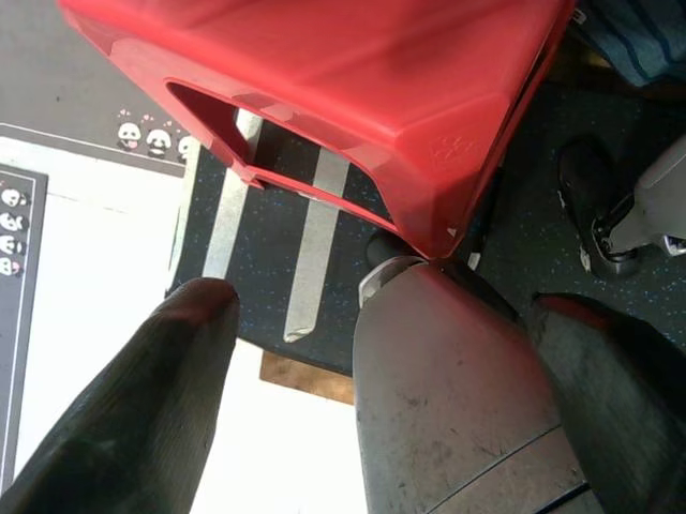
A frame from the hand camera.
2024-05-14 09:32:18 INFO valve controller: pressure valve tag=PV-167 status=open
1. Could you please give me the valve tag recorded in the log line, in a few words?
PV-167
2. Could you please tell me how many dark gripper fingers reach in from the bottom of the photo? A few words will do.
Two fingers
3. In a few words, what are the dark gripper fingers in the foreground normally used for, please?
Gripping and holding objects
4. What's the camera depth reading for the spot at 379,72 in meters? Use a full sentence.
The spot at 379,72 lies at roughly 0.202 m from the camera.
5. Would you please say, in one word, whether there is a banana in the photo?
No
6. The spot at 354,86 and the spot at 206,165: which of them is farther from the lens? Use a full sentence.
Depth comparison of the spot at 354,86 and the spot at 206,165: the farther is the spot at 206,165.
